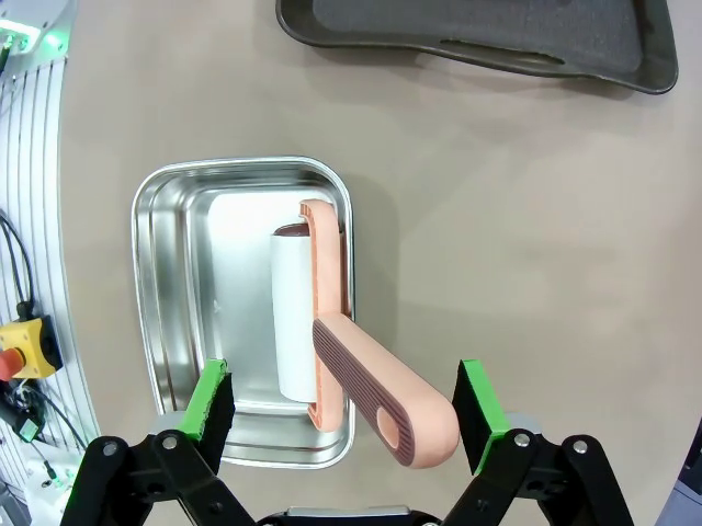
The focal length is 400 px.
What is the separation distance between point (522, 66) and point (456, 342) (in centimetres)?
18.4

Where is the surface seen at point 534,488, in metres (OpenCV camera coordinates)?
(0.048, 0.057, 0.086)

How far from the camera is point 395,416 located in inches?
4.42

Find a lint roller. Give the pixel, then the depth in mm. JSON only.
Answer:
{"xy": [292, 317], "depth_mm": 217}

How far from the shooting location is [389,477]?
0.945 feet

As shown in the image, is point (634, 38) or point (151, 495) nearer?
point (151, 495)

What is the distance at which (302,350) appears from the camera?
21.9 cm

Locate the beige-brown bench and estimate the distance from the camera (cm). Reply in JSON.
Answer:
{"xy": [525, 219], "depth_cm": 24.7}

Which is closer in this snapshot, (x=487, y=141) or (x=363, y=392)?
(x=363, y=392)

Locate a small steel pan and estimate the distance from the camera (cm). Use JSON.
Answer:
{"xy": [163, 230], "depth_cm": 23.2}

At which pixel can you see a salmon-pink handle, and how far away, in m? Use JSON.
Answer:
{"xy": [377, 395], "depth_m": 0.123}

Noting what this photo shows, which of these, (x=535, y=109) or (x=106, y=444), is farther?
(x=535, y=109)

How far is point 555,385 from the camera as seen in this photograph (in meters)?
0.267

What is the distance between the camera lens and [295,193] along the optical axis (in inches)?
9.84

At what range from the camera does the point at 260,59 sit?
0.238m

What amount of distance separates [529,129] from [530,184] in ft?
0.122

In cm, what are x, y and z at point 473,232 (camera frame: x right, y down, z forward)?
(7.9, -2.5, 25.1)

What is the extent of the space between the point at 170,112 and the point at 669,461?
1.796ft

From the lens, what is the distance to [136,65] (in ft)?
0.793

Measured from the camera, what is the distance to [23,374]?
1.306 ft

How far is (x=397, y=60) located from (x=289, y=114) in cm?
8.0
